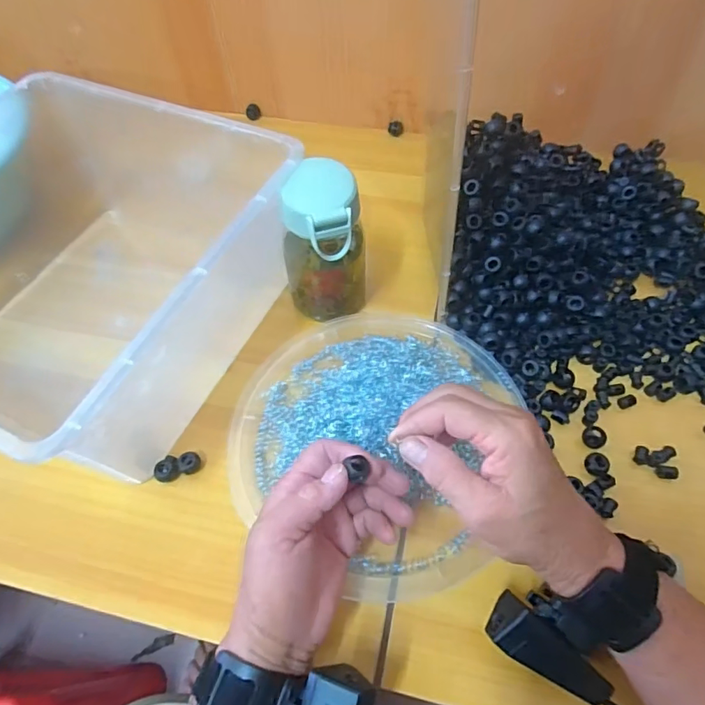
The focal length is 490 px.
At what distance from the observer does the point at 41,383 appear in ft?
1.556

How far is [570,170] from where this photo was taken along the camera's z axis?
1.649ft

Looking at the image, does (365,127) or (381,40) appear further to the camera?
(365,127)

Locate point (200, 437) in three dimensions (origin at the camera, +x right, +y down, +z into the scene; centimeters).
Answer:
(-12.8, 7.1, 41.5)

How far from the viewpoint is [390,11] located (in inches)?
21.43

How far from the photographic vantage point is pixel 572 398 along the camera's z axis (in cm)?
41.3

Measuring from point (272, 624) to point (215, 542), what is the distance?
126 millimetres

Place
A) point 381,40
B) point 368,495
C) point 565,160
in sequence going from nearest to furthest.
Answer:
point 368,495, point 565,160, point 381,40

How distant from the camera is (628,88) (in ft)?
1.683

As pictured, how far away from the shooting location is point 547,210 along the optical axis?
1.572 ft

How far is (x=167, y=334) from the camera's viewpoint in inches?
12.77

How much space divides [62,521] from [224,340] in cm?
19.2

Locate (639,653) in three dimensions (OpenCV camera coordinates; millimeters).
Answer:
(153, 161, 263)

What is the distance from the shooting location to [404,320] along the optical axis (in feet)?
1.528

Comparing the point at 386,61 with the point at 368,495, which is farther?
the point at 386,61

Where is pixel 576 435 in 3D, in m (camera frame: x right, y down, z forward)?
(0.183, 0.068, 0.404)

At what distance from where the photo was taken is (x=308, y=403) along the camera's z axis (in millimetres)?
412

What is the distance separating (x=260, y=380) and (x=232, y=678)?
22.6 centimetres

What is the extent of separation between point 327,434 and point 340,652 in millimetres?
147

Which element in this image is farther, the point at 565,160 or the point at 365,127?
the point at 365,127

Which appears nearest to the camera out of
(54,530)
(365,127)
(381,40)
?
(54,530)

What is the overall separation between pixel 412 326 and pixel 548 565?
0.791 feet

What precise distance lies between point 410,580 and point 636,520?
0.574 ft
